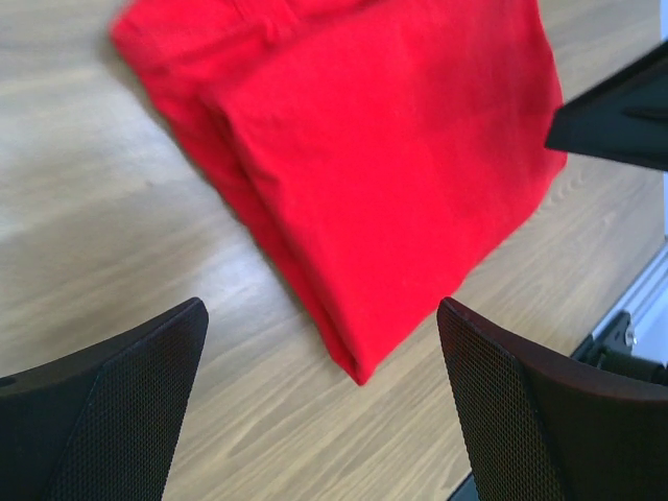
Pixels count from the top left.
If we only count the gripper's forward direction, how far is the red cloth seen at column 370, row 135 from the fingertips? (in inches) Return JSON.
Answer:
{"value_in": 4.6}
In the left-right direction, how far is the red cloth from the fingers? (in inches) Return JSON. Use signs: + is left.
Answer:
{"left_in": -1.0}
